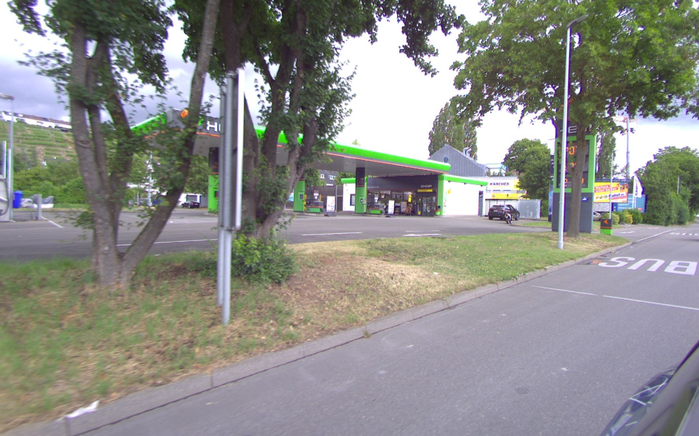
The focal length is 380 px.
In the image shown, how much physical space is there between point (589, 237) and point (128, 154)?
19.1m

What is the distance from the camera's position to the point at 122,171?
4659 mm

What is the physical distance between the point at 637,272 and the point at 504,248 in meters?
3.46

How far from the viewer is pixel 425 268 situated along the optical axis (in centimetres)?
789

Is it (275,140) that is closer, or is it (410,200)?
(275,140)

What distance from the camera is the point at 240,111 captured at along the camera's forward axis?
12.3 feet

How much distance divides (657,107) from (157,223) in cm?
1934

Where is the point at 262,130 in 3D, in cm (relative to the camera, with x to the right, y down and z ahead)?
(-159, -154, 679)

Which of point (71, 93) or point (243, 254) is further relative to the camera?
point (243, 254)

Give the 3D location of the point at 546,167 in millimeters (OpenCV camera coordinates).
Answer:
(22528, -5586, 43360)

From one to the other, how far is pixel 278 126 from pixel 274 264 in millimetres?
2032

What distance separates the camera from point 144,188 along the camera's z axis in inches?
165

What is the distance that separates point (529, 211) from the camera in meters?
43.4

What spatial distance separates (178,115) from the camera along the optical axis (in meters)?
4.12

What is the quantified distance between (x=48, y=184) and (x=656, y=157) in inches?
3797

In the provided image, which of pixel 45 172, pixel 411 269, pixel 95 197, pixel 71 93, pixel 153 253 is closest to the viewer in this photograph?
pixel 71 93

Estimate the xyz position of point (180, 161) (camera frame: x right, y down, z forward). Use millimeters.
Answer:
(-2075, -668, 4537)

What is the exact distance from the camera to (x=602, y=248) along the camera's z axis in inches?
583

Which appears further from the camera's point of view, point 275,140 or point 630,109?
point 630,109

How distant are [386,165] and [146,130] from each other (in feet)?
103

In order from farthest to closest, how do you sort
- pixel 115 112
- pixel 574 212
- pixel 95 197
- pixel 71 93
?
pixel 574 212 → pixel 115 112 → pixel 95 197 → pixel 71 93

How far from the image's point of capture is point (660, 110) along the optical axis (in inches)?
644

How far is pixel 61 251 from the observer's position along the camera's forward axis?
18.4ft
